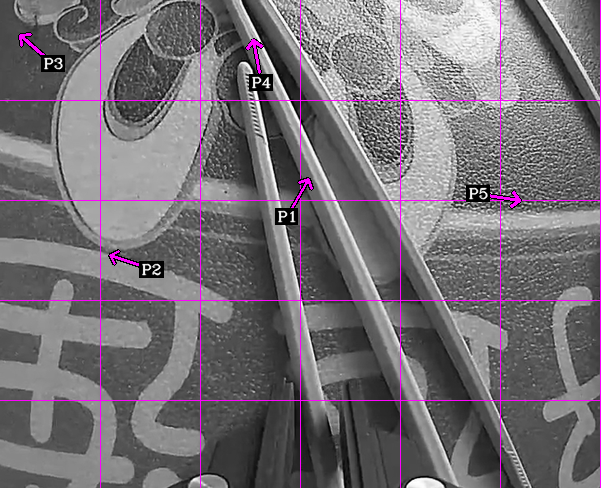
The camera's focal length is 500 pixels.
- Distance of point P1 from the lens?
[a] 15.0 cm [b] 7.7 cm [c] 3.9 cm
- a
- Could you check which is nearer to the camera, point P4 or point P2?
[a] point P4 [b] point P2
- b
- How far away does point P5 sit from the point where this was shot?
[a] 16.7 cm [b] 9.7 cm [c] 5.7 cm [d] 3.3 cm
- a
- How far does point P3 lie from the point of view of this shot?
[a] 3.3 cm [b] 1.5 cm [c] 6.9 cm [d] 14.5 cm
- d
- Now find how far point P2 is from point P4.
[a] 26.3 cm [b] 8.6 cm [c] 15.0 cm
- b
